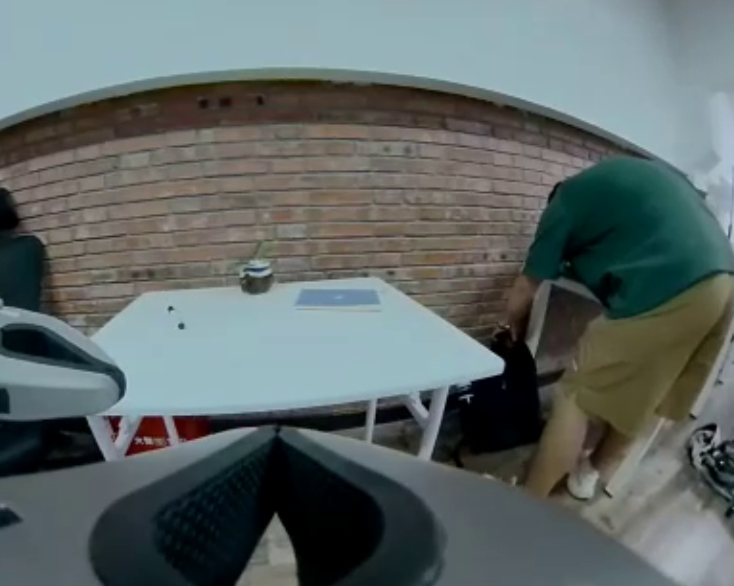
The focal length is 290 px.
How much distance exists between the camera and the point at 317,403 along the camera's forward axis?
1.283 ft

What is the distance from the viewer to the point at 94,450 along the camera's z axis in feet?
2.648

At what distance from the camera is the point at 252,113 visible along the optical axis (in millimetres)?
836

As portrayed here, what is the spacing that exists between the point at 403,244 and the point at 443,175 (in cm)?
31.9

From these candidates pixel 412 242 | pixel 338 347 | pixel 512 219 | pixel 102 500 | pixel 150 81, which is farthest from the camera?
pixel 512 219

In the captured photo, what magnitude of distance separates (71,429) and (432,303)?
1729 millimetres

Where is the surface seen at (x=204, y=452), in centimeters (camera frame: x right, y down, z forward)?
(-4.9, 5.2, 7.5)

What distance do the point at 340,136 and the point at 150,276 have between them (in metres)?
0.863

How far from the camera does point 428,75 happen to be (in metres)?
0.878

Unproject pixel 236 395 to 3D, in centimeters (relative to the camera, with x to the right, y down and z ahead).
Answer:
(-17.7, 14.8, 36.7)

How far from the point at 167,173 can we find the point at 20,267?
0.699 metres

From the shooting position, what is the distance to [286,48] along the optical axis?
2.324ft

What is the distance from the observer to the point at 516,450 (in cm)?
125.5

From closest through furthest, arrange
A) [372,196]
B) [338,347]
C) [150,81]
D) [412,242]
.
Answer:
1. [338,347]
2. [150,81]
3. [372,196]
4. [412,242]

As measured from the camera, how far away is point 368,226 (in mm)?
1084

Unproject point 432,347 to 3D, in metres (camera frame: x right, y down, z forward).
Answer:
(0.122, 0.100, 0.551)

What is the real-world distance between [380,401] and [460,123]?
4.098 feet

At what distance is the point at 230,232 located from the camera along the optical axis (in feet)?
3.019

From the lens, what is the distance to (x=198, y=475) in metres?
0.059

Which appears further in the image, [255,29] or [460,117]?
[460,117]

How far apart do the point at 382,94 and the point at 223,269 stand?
2.857 ft

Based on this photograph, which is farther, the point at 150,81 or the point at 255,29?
the point at 255,29

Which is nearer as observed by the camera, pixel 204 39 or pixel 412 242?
pixel 204 39
